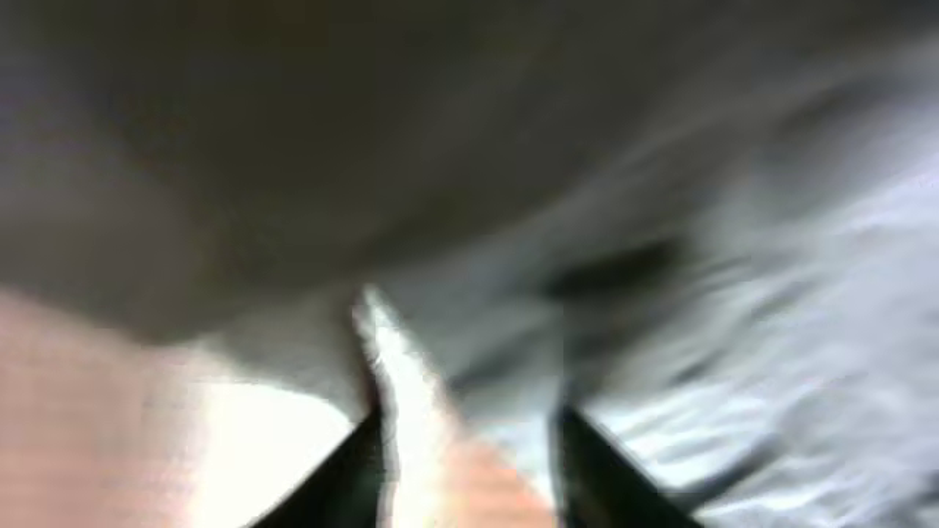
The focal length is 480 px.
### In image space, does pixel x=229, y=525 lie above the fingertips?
No.

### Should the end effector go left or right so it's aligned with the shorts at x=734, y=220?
Right.

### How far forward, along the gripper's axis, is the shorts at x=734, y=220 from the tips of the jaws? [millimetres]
10 mm or so.

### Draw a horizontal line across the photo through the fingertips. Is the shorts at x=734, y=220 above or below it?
In the photo, the shorts at x=734, y=220 is above the fingertips.

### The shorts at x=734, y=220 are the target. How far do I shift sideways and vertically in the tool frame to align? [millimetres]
You'd move 48 mm to the right and 42 mm up.

